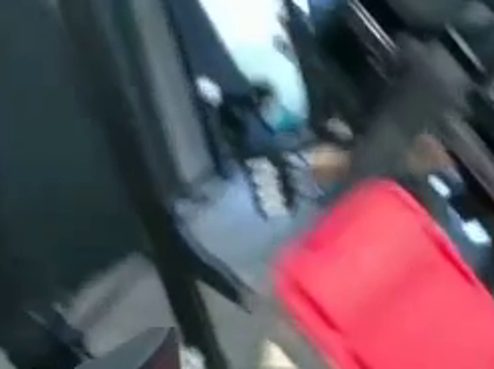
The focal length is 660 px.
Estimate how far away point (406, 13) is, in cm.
19.7
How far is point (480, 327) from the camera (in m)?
0.177
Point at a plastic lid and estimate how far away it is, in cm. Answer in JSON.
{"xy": [392, 305], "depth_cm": 17.4}
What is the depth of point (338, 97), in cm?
23.7
